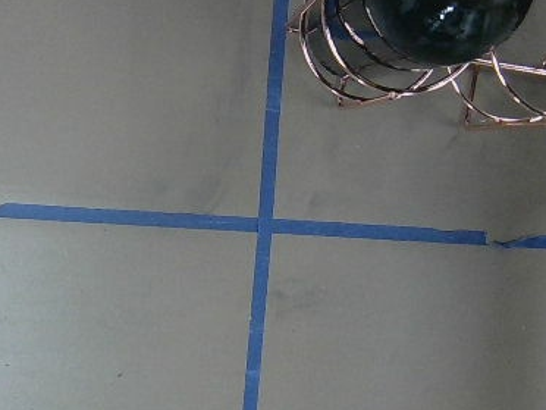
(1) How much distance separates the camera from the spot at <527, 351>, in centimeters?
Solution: 49.4 cm
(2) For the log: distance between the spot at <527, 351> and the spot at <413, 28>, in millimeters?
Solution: 299 mm
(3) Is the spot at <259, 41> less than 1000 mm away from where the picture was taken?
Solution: yep
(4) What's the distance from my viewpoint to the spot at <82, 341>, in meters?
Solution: 0.448 m
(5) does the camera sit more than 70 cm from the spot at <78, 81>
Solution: nope
